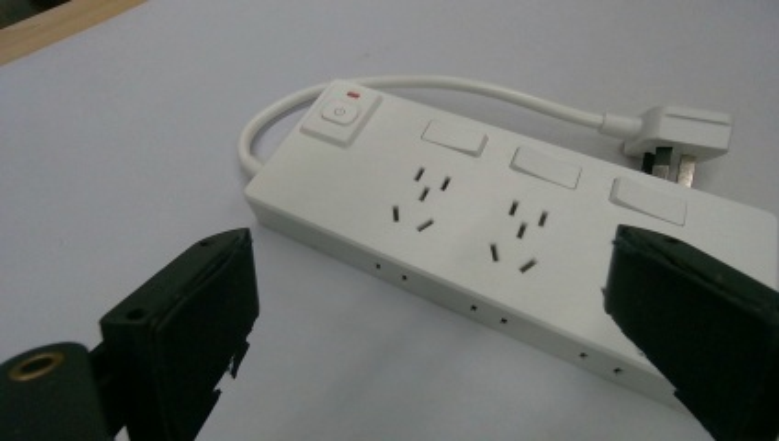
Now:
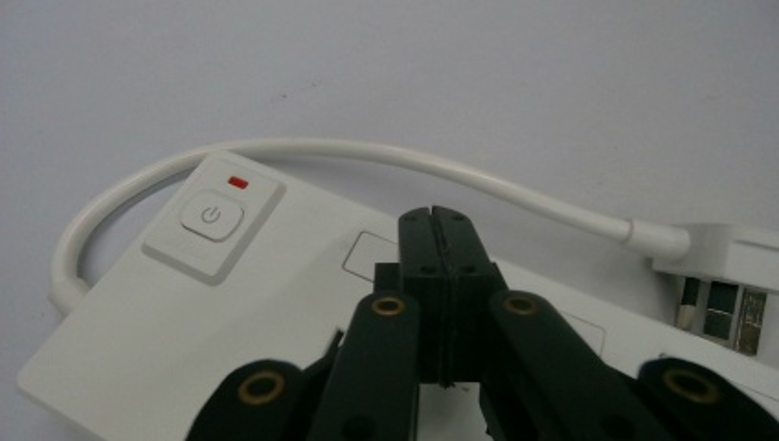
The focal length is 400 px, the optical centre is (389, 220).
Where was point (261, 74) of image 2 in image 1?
[350, 40]
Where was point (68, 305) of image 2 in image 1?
[253, 170]
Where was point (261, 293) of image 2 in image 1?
[374, 151]
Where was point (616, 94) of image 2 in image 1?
[608, 46]
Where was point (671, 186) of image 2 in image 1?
[644, 104]
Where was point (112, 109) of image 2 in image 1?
[252, 65]
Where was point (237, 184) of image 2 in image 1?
[353, 96]
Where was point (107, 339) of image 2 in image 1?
[289, 173]
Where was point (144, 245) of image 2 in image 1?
[301, 127]
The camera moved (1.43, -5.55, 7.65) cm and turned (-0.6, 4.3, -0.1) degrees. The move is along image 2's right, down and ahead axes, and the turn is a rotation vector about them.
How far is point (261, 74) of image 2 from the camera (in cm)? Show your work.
In image 1: (350, 40)
Lens distortion: small
Corrected for the turn = (350, 40) rotated by (0.6, -4.3, 0.1) degrees = (319, 33)
Disparity in x = 319 - 261 = 58 px
Pixels from centre = 319 - 389 = -70 px
Depth = (focal length * move right - pixels from centre * move ahead) / disparity = (400 * 1.43 - (-70) * 7.65) / 58 = (572 - (-535.5)) / 58 = 1107.5 / 58 = 19.1 cm
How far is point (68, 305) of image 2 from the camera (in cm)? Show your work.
In image 1: (253, 170)
Lens distortion: small
Corrected for the turn = (253, 170) rotated by (0.6, -4.3, 0.1) degrees = (218, 164)
Disparity in x = 218 - 68 = 150 px
Pixels from centre = 218 - 389 = -171 px
Depth = (focal length * move right - pixels from centre * move ahead) / disparity = (400 * 1.43 - (-171) * 7.65) / 150 = (572 - (-1308.15)) / 150 = 1880.15 / 150 = 12.5 cm
